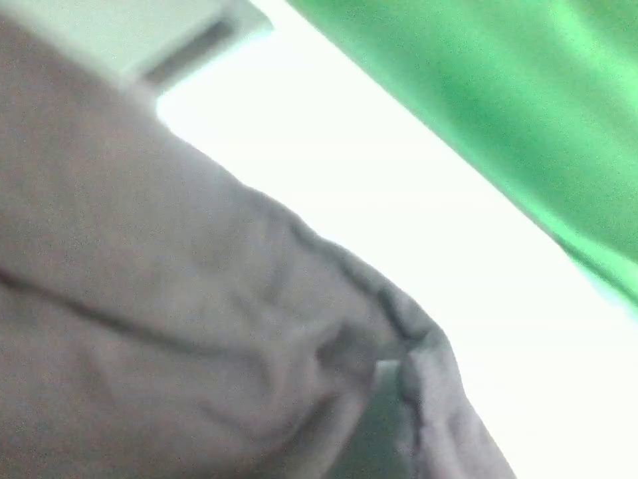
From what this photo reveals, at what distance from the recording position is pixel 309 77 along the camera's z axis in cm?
29.0

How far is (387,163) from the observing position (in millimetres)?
287

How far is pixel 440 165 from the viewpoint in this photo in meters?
0.298

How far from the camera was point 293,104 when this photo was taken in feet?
0.920

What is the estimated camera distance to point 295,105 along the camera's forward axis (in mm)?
280

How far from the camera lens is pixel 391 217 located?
0.277 meters

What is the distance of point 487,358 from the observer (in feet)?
0.876
